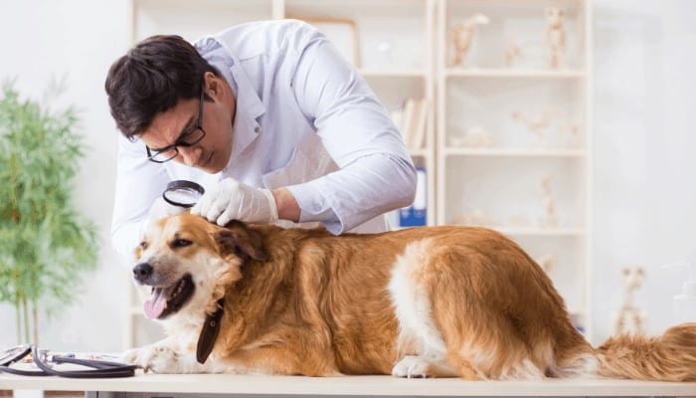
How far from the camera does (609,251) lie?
489cm

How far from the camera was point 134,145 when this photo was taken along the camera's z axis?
75.0 inches

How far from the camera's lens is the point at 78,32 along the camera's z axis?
16.1 feet

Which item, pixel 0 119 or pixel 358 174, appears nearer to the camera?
pixel 358 174

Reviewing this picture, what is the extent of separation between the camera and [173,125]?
1623 millimetres

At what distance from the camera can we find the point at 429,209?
452 cm

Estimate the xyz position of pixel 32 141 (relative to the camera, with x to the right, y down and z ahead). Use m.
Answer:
(-1.74, -0.32, 4.40)

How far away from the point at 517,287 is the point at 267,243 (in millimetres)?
446

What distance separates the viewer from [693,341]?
1.30m

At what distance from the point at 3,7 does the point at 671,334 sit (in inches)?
184

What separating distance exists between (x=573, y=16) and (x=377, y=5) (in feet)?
3.97

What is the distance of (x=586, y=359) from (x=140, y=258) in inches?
31.4

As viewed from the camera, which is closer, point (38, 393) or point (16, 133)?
point (38, 393)

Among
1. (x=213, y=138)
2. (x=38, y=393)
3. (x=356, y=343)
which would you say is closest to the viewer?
(x=356, y=343)

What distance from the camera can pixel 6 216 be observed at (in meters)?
4.35

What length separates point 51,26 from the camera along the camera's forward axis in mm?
4891

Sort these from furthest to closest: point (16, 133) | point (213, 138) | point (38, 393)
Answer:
point (16, 133)
point (38, 393)
point (213, 138)

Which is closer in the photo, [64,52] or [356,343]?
[356,343]

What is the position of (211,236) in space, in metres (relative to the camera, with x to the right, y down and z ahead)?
(-0.24, 0.07, 1.40)

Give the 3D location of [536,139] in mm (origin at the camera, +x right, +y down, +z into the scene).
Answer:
(1134, -356, 4801)

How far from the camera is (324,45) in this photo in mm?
1879

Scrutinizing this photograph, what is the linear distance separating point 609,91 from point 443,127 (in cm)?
118

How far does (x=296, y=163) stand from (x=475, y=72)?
2.80 metres
